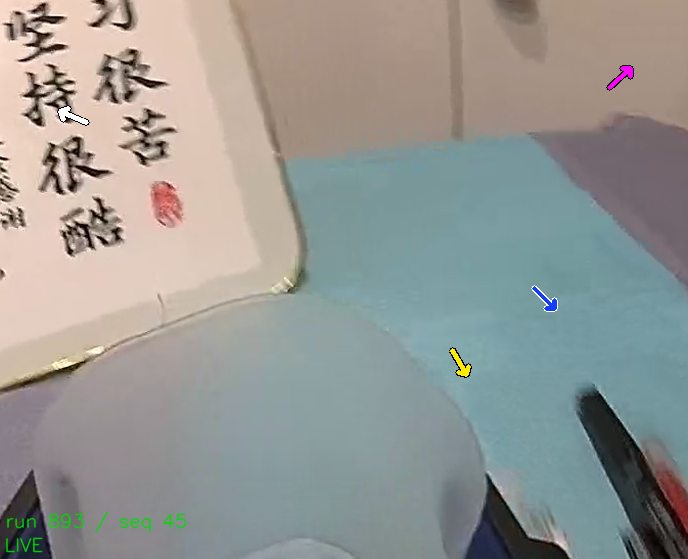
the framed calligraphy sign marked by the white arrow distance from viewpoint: 25 cm
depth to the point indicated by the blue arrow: 28 cm
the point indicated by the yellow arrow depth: 25 cm
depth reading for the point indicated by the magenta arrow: 60 cm
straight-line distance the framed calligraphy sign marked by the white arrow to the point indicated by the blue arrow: 24 cm
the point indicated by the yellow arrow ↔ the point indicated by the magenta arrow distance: 51 cm
